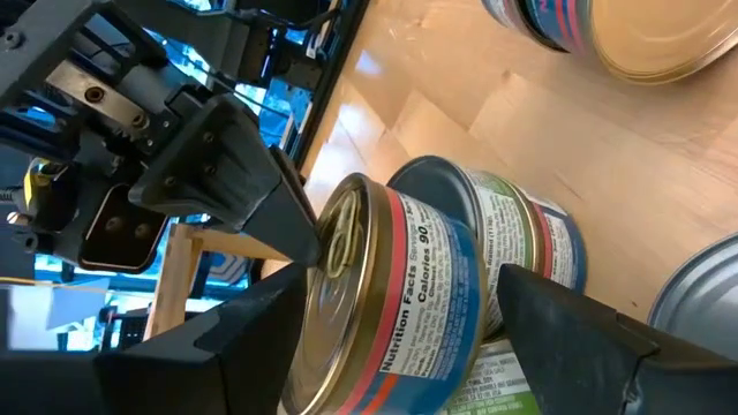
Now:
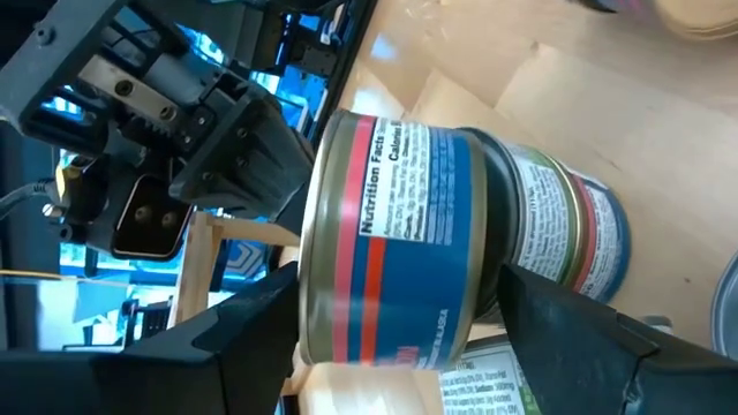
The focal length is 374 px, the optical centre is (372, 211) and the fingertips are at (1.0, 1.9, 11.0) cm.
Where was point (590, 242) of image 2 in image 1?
[546, 268]
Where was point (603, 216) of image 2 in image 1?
[560, 242]
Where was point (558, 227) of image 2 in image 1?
[515, 254]
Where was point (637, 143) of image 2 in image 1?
[595, 174]
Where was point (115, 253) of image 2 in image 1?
[84, 263]
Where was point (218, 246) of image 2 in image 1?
[199, 257]
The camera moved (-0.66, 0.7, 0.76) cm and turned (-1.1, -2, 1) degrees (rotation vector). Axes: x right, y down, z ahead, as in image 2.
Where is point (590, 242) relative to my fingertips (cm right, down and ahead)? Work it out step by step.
In image 1: (546, 268)
Lens distortion: small
Corrected for the turn = (546, 268) rotated by (1.1, 2, -1) degrees = (563, 258)
Parallax in x = 563 - 590 = -27 px
Pixels from centre = 563 - 372 = 191 px
Depth = (focal length · move right - pixels from centre · move ahead) / parallax = (374 · (-0.66) - 191 · 0.76) / (-27) = (-246.84 - 145.16) / (-27) = -392 / (-27) = 14.5 cm
Right of the camera = (x - centre x) · depth / focal length = (590 - 372) · 14.5 / 374 = 8.5 cm
Down from the camera = (y - centre y) · depth / focal length = (242 - 211) · 14.5 / 374 = 1.2 cm
Offset = (right, down, depth) - fingertips = (8.5, 1.2, 14.5) - (1.0, 1.9, 11.0) = (7.5, -0.7, 3.5) cm
If I closed now, would that point be between the fingertips? no
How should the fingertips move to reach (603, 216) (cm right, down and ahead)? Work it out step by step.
In image 1: (560, 242)
Lens distortion: small
Corrected for the turn = (560, 242) rotated by (1.1, 2, -1) degrees = (577, 232)
Parallax in x = 577 - 603 = -26 px
Pixels from centre = 577 - 372 = 205 px
Depth = (focal length · move right - pixels from centre · move ahead) / parallax = (374 · (-0.66) - 205 · 0.76) / (-26) = (-246.84 - 155.8) / (-26) = -402.64 / (-26) = 15.5 cm
Right of the camera = (x - centre x) · depth / focal length = (603 - 372) · 15.5 / 374 = 9.6 cm
Down from the camera = (y - centre y) · depth / focal length = (216 - 211) · 15.5 / 374 = 0.2 cm
Offset = (right, down, depth) - fingertips = (9.6, 0.2, 15.5) - (1.0, 1.9, 11.0) = (8.6, -1.7, 4.5) cm
If I closed now, would that point be between the fingertips? no
